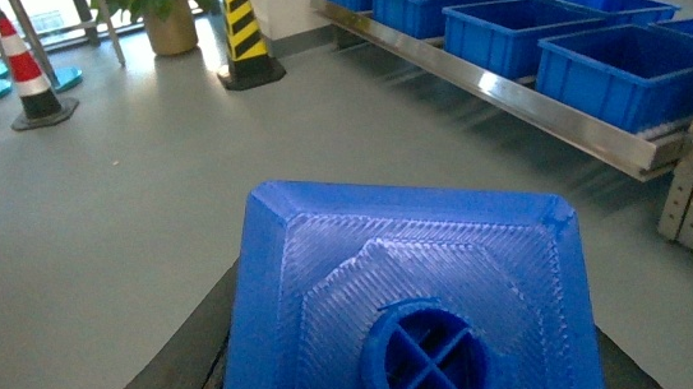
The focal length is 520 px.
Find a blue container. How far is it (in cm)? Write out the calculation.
Location: (400, 309)
Endpoints: (234, 309), (590, 309)
Span in the image = 590 - 234 = 356 px
Physical span ≈ 4.6 cm
Distance = focal length × physical span / span in the image = 520 × 4.6 / 356 = 6.7 cm
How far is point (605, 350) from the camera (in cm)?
6.8
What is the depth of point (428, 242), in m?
0.067
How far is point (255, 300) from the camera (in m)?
0.066
